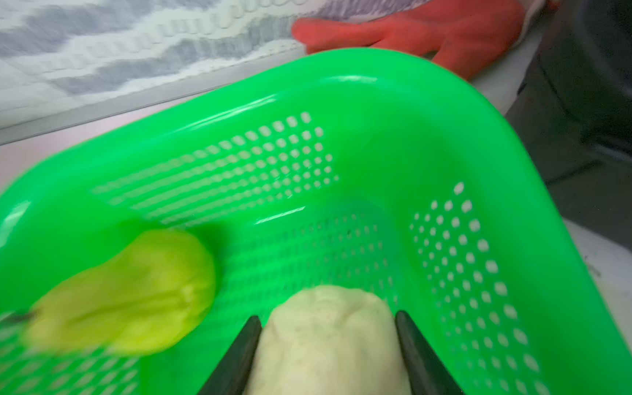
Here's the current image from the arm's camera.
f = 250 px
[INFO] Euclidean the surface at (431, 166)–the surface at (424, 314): 92 mm.
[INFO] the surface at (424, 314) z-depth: 151 mm.
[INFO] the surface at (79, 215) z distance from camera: 150 mm.
